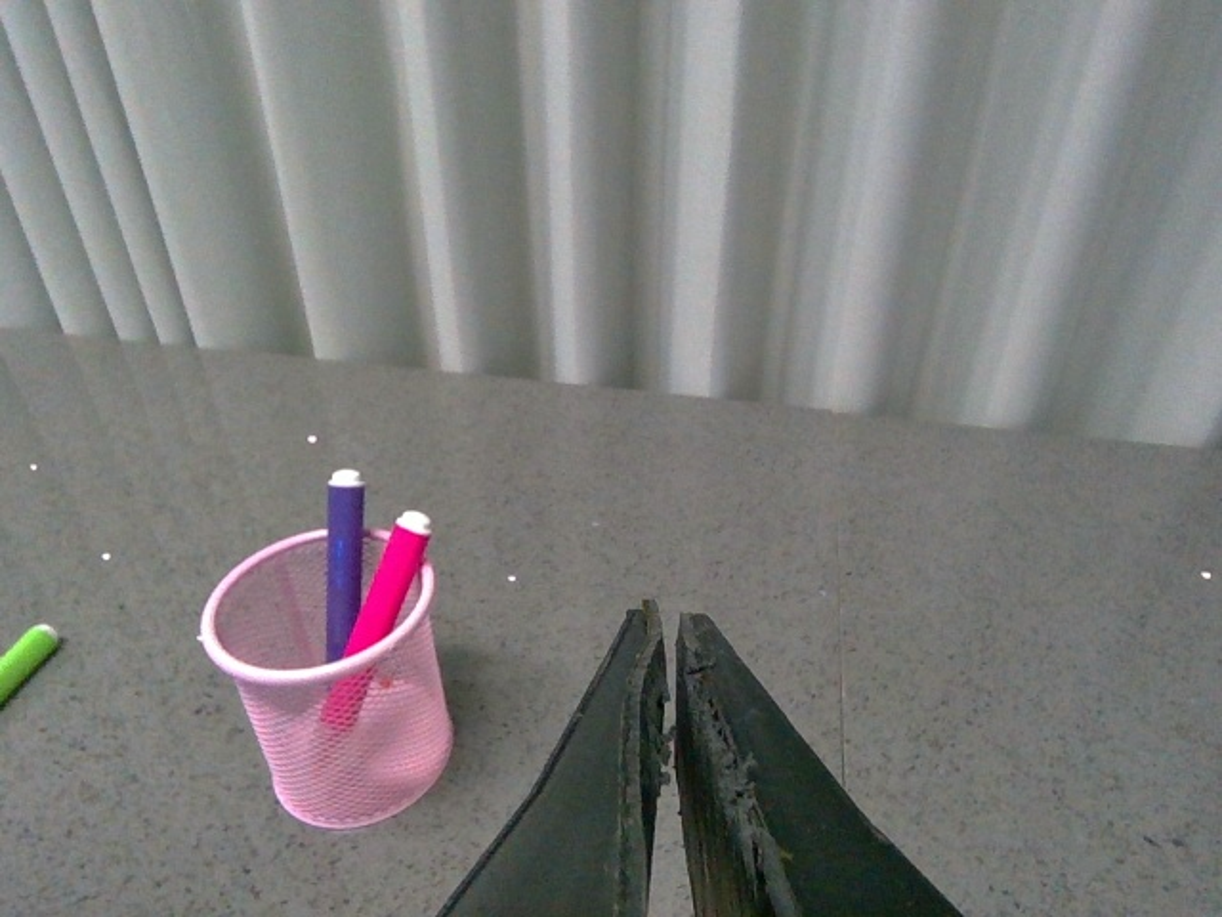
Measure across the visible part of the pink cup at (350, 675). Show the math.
Real size ≈ 12.5 cm
Opposite edges: (284, 539), (412, 802)
Size in pixels = sqrt((412 - 284)^2 + (802 - 539)^2) = 292 px
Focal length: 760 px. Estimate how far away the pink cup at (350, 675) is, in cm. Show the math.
Depth = focal length * real size / size in pixels = 760 * 12.5 / 292 = 32.5 cm
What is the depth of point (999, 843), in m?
0.310
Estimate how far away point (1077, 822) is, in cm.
31.8
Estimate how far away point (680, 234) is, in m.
0.612
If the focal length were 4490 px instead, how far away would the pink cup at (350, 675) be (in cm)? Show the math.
Depth = focal length * real size / size in pixels = 4490 * 12.5 / 292 = 192.2 cm
